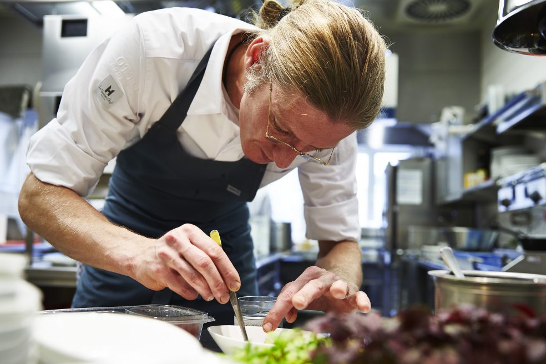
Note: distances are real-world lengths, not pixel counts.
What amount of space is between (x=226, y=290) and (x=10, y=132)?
5540mm

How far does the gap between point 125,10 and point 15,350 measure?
281 cm

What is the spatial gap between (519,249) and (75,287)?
2.83 m

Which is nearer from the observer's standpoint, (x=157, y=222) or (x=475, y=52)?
(x=157, y=222)

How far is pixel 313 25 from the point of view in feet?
3.65

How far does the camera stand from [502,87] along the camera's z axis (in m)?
4.13

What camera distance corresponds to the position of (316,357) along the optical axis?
0.51 m

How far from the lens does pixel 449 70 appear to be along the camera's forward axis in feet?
20.0

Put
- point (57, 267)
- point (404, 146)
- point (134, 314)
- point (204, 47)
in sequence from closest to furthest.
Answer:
point (134, 314), point (204, 47), point (57, 267), point (404, 146)

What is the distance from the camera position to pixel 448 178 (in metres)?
5.47

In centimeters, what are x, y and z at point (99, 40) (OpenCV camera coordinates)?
(-98, -80, 282)

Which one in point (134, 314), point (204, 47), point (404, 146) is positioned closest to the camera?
point (134, 314)

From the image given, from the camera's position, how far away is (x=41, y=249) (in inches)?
175

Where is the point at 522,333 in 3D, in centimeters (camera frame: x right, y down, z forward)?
(24, 15, 48)

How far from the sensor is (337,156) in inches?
63.6

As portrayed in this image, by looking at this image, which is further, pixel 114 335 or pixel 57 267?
pixel 57 267

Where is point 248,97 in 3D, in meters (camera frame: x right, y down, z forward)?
(-0.06, -0.21, 1.27)

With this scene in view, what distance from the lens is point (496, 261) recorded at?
10.3 ft

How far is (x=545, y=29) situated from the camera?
1032mm

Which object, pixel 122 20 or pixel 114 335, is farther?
pixel 122 20

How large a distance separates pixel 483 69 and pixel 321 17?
18.1 feet

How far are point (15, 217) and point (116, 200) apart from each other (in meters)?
4.75

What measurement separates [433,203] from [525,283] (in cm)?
570
